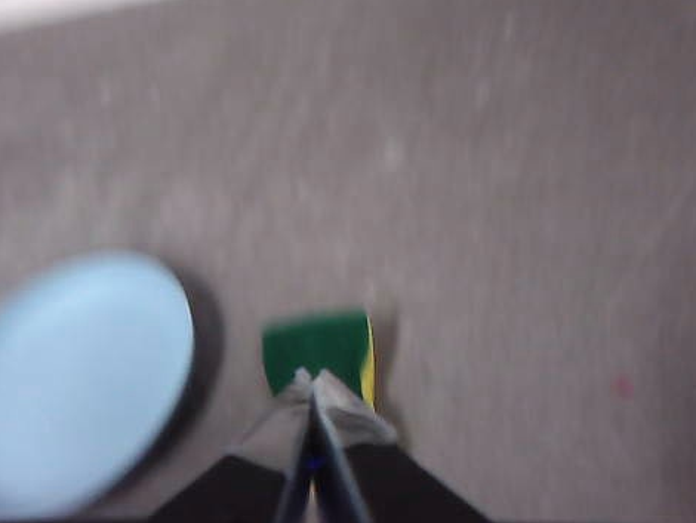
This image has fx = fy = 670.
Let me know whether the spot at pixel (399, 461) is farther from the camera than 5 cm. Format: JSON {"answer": true}
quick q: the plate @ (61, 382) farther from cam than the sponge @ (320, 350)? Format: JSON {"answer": true}
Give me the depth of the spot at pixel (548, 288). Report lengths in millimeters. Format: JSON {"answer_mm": 406}
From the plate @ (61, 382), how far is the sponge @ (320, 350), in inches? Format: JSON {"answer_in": 8.3}
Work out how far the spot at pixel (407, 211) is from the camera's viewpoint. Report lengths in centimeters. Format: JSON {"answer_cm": 47.4}
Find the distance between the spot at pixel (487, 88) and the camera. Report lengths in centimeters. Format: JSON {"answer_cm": 52.3}
